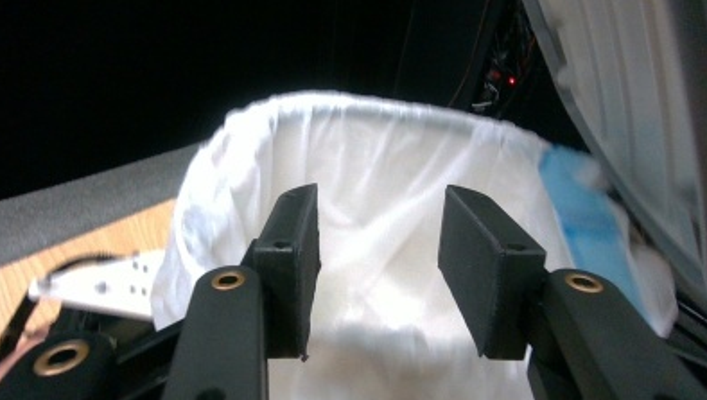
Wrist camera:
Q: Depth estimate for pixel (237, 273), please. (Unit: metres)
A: 0.07
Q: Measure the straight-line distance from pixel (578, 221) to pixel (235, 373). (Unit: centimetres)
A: 15
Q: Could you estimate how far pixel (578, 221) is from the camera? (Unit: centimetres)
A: 16
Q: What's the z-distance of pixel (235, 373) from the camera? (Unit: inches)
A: 2
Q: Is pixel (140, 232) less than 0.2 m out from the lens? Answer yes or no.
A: No
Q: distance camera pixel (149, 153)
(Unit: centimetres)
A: 131
